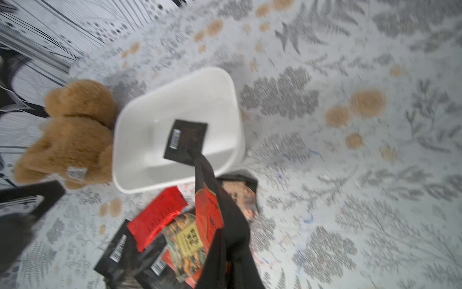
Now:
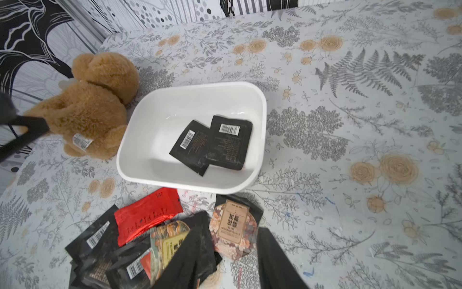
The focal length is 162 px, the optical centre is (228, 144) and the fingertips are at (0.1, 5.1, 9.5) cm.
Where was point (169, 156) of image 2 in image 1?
[163, 160]
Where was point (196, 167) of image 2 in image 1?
[190, 161]
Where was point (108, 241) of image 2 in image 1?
[129, 251]
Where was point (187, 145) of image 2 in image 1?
[177, 144]
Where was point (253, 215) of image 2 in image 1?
[249, 187]
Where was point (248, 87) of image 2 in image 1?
[213, 71]
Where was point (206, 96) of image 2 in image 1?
[179, 93]
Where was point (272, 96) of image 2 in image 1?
[241, 72]
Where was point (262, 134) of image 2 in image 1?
[236, 111]
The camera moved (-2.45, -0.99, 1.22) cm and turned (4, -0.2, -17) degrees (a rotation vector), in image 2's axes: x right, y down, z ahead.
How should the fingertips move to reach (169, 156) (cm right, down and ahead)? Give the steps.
Match in image 1: (163, 160)
Lens distortion: small
Corrected for the turn = (163, 160) rotated by (-4, 0.2, 17) degrees = (160, 152)
Disparity in x = 160 - 169 = -9 px, too small to triangulate
Depth ≈ 31.9 cm
Right of the camera ≈ -11.7 cm
Down from the camera ≈ 2.1 cm
From the fingertips = (right, down, depth) - fingertips = (-11.7, 2.1, 31.9) - (0.1, 5.1, 9.5) = (-11.8, -3.0, 22.4) cm
Would the fingertips close on that exact spot? no
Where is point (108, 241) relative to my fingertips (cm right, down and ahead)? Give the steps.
Match in image 1: (129, 251)
Lens distortion: small, but non-square pixels can throw off triangulation
Depth ≈ 25.3 cm
Right of the camera ≈ -18.9 cm
Down from the camera ≈ 14.2 cm
From the fingertips = (right, down, depth) - fingertips = (-18.9, 14.2, 25.3) - (0.1, 5.1, 9.5) = (-19.0, 9.1, 15.8) cm
Would the fingertips close on that exact spot? no
